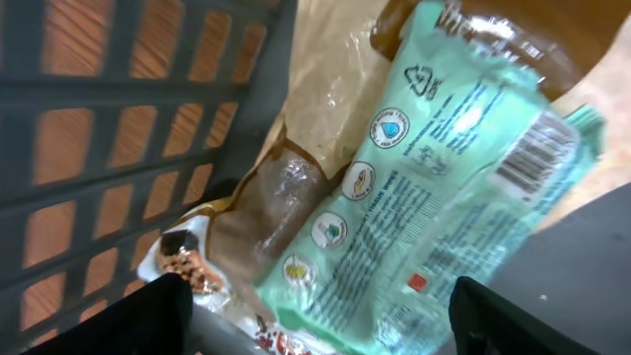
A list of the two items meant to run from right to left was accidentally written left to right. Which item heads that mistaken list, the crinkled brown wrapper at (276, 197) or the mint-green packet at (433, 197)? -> the crinkled brown wrapper
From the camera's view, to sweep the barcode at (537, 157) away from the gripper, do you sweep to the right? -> yes
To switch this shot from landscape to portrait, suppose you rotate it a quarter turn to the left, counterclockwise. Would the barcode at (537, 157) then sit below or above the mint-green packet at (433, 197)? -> above
